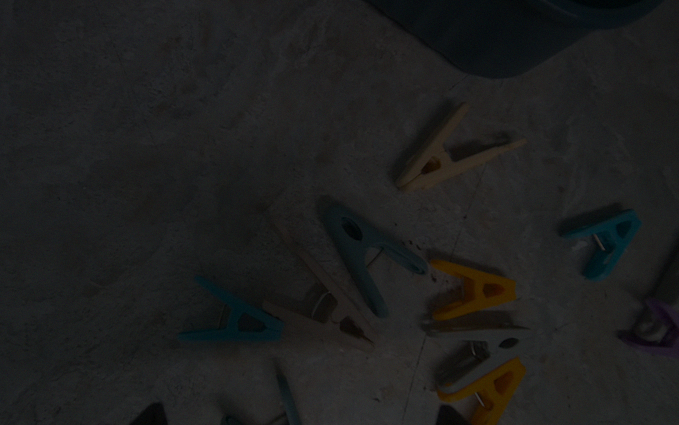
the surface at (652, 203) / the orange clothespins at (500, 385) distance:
0.149 m.
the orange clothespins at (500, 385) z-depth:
0.179 m.
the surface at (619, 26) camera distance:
0.151 m.
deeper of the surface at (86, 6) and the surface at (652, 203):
The surface at (652, 203).
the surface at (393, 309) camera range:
0.176 m.
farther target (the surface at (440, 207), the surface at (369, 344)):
The surface at (440, 207).
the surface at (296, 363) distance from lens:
0.160 m.
